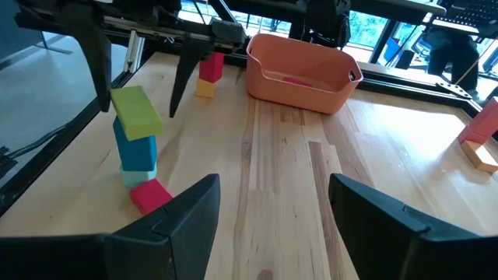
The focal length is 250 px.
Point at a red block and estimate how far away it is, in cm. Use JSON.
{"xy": [149, 195], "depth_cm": 26.0}
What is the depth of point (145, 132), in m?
0.21
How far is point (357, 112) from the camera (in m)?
0.50
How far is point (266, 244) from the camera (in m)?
0.26
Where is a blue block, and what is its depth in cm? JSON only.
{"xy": [137, 150], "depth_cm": 24.0}
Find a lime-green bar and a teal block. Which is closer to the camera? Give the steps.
Lime-green bar: pixel (138, 117), depth: about 21.1 cm
Teal block: pixel (134, 178), depth: about 26.8 cm
Depths: 21.1 < 26.8
Closer to the camera: lime-green bar
